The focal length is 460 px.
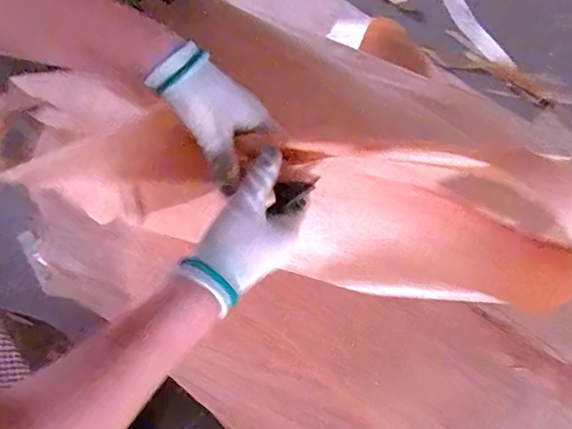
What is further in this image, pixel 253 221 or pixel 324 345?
pixel 324 345

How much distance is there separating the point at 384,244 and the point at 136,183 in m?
0.251

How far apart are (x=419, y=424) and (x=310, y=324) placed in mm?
175

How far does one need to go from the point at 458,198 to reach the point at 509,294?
106mm

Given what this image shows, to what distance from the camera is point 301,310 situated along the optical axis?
0.585m

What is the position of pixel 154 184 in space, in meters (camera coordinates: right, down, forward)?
(-0.123, -0.028, 0.459)

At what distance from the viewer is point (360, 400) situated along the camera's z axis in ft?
1.738

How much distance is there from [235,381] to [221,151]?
330mm

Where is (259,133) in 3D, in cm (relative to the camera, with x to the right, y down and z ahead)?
(-2.2, -7.0, 41.5)

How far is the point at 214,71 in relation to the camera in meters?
0.410

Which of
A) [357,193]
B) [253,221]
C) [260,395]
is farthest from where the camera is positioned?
[260,395]

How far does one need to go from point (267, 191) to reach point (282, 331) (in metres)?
0.254

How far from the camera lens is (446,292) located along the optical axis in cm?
45.9

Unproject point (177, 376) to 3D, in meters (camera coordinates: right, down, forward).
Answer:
(-0.157, 0.238, 0.687)

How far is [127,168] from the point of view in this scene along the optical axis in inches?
17.88

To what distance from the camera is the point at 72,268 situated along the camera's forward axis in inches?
31.32

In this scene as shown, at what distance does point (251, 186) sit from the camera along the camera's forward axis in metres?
0.374

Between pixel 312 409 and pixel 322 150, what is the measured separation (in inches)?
12.74

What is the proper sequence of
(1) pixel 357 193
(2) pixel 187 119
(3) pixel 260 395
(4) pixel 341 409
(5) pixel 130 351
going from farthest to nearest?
(3) pixel 260 395, (4) pixel 341 409, (1) pixel 357 193, (2) pixel 187 119, (5) pixel 130 351

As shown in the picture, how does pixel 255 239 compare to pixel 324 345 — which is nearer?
pixel 255 239

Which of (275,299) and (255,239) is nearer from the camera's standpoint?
(255,239)

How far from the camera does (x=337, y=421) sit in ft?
1.732

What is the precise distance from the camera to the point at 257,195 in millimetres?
377
